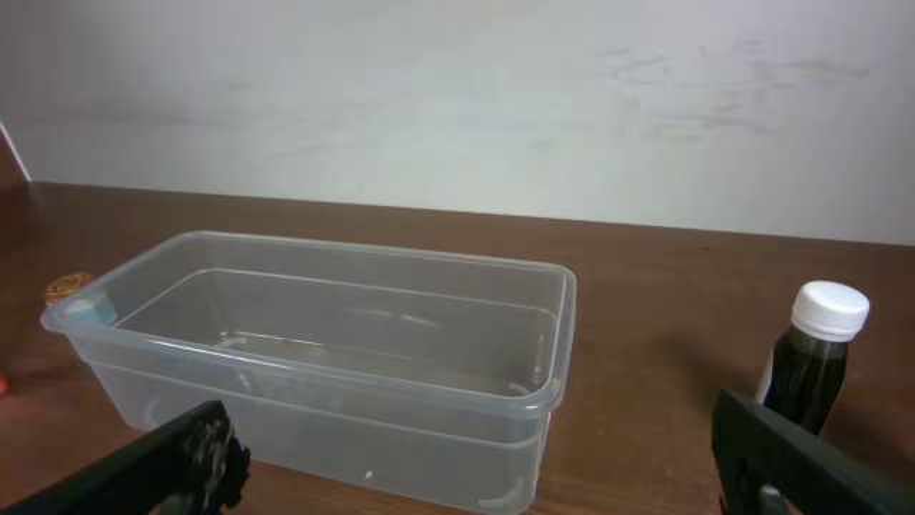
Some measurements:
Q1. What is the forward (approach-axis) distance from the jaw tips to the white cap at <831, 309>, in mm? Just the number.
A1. 138

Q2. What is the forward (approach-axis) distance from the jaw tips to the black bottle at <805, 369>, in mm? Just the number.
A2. 134

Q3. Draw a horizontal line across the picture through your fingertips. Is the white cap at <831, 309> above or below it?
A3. Above

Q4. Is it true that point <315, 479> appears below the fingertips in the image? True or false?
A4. True

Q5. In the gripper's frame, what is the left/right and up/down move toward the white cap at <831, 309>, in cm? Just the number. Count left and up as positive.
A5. (-19.8, -5.5)

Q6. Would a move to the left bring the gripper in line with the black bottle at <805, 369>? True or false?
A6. False

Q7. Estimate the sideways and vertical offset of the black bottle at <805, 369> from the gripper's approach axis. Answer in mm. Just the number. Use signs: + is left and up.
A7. (-193, -91)

